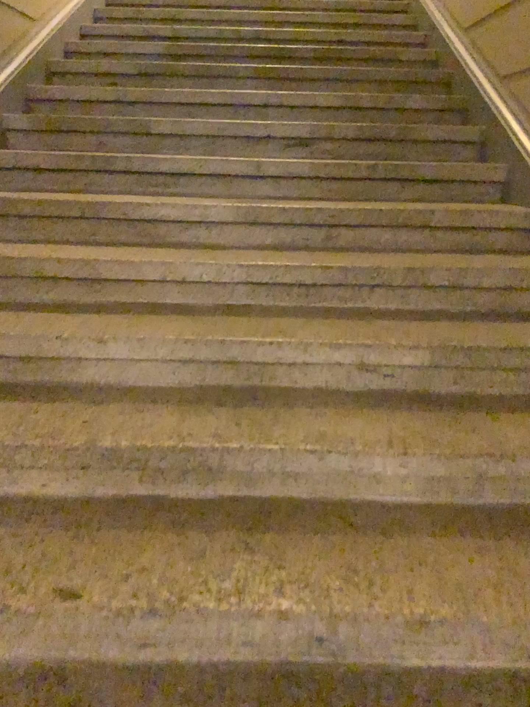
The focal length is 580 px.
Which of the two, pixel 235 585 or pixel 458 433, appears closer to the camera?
pixel 235 585

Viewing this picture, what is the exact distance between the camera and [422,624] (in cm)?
107

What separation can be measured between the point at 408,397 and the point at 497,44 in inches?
73.0

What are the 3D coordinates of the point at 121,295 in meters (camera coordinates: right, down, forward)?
(-0.45, -0.16, 1.84)

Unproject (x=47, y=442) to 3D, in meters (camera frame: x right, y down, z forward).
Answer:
(-0.50, 0.22, 1.36)

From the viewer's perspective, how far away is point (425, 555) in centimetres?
122

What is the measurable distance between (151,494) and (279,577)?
0.40 metres

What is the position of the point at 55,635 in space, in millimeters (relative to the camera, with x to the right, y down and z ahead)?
(-382, 530, 1067)

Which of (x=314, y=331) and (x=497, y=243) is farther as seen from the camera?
(x=497, y=243)

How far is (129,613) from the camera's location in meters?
1.06

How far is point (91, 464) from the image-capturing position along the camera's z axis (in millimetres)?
1373

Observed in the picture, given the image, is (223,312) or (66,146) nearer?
(223,312)

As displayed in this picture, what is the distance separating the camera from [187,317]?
5.77 ft

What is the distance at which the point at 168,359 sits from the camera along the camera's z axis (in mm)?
1612

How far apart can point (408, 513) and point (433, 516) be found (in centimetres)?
6

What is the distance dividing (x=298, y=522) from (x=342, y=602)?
0.25 metres

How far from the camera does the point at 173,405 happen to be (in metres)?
1.55

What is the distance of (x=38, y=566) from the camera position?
1.15 metres

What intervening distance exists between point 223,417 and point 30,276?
874mm

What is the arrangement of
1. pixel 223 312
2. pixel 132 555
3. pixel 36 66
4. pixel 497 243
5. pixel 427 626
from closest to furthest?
pixel 427 626, pixel 132 555, pixel 223 312, pixel 497 243, pixel 36 66

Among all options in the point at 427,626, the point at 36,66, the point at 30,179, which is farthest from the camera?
the point at 36,66

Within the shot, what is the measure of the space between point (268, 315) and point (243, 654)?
97cm

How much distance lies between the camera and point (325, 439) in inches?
54.8
